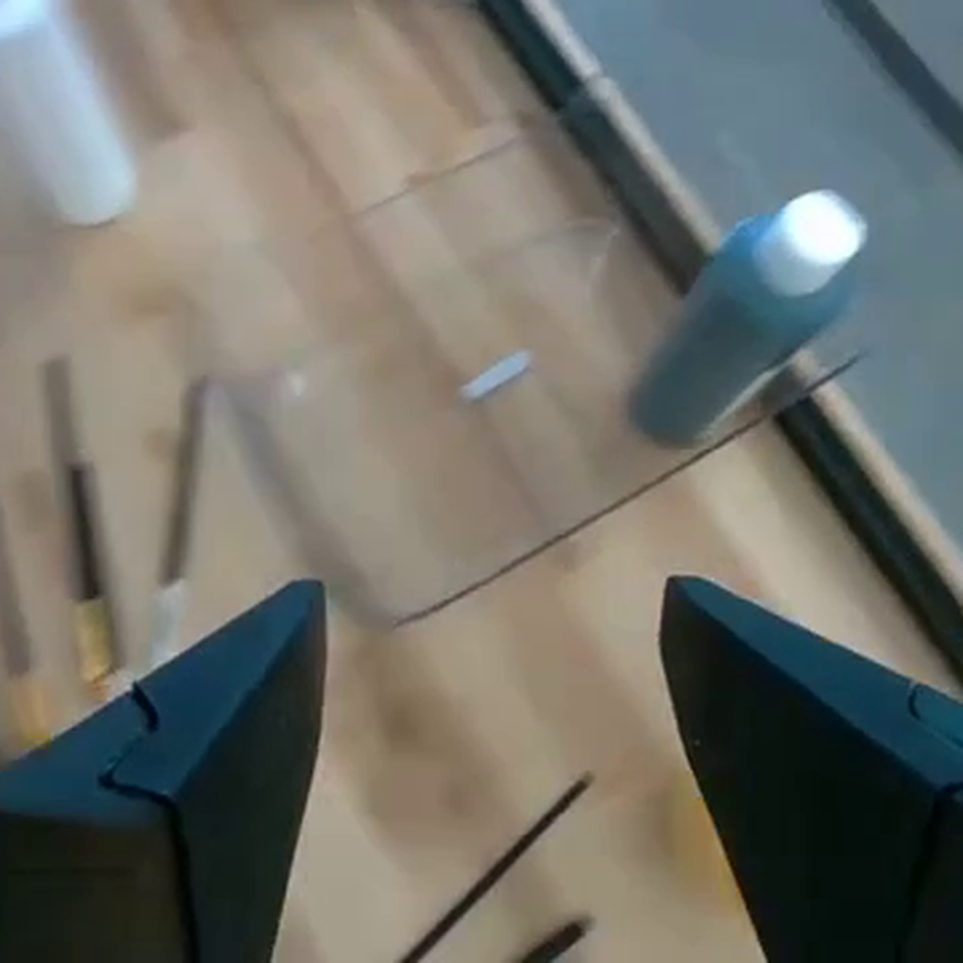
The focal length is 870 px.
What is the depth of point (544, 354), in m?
0.454
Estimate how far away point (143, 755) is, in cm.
6.3
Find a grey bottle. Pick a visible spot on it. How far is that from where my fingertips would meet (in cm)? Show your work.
Where the fingertips would meet: pixel (516, 625), depth ≈ 10.9 cm
Grey bottle: pixel (742, 306), depth ≈ 31.6 cm
Forward = object depth - fingertip depth = 31.6 - 10.9 = 20.7 cm
Right of the fingertips ≈ 10.2 cm
Down from the fingertips ≈ -8.1 cm
Distance = √(forward² + right² + down²) = √(20.7² + 10.2² + (-8.1)²) = 24.5 cm
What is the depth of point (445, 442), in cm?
43.8
